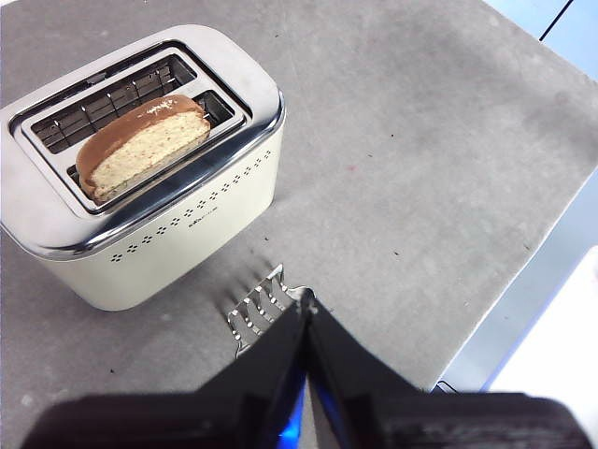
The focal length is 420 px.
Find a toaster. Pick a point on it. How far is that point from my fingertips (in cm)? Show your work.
Where the fingertips would meet: pixel (305, 310), depth: about 13.3 cm
Toaster: pixel (117, 250), depth: about 33.7 cm
Ahead = object depth - fingertip depth = 33.7 - 13.3 = 20.4 cm
Right of the fingertips: about -14.9 cm
Down from the fingertips: about -0.7 cm
Total distance = sqrt(ahead^2 + right^2 + down^2) = sqrt(20.4^2 + (-14.9)^2 + (-0.7)^2) = 25.3 cm
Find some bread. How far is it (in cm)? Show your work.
Location: (144, 139)
Edges: (80, 179), (199, 105)
Size in the image = sqrt((199 - 80)^2 + (179 - 105)^2) = 140 px
Real size: about 10.0 cm
Depth = focal length * real size / size in the image = 420 * 10.0 / 140 = 30.0 cm
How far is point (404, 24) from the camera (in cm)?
73.2
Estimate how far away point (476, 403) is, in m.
0.055
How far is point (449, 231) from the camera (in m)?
0.566
